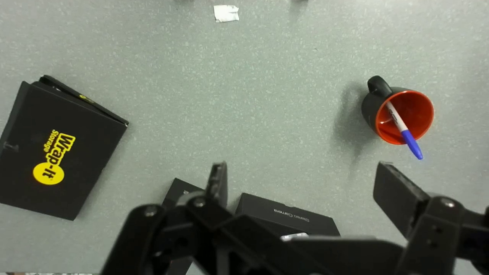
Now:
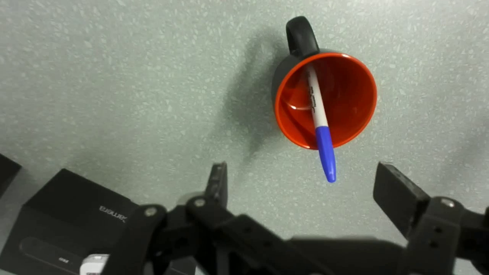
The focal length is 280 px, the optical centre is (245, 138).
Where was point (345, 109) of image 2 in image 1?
[414, 115]
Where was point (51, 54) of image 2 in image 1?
[234, 129]
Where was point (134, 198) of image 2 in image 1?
[286, 203]
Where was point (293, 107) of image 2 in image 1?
[381, 123]
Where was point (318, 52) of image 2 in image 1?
[393, 93]
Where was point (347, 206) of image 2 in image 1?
[431, 178]
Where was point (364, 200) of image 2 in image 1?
[443, 171]
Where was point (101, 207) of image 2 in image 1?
[274, 210]
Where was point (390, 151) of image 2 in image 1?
[451, 133]
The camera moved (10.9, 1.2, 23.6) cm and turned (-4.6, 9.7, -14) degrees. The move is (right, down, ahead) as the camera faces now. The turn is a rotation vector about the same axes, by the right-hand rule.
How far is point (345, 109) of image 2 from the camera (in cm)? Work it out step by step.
Same point in image 1: (414, 115)
Lens distortion: small
With the camera's turn undone = (414, 115) rotated by (4.6, -9.7, 14) degrees = (359, 128)
Parallax in y = 128 − 109 = 19 px
Pixels from centre = 128 − 138 = -10 px
Depth = (focal length × move down − pixels from centre × move ahead) / parallax = (280 × 1.2 − (-10) × 23.6) / 19 = (336 − (-236)) / 19 = 572 / 19 = 30.1 cm
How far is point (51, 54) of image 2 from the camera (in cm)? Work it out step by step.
Same point in image 1: (234, 129)
Lens distortion: small
With the camera's turn undone = (234, 129) rotated by (4.6, -9.7, 14) degrees = (191, 98)
Parallax in x = 191 − 51 = 140 px
Pixels from centre = 191 − 245 = -54 px
Depth = (focal length × move right − pixels from centre × move ahead) / parallax = (280 × 10.9 − (-54) × 23.6) / 140 = (3052 − (-1274.4)) / 140 = 4326.4 / 140 = 30.9 cm
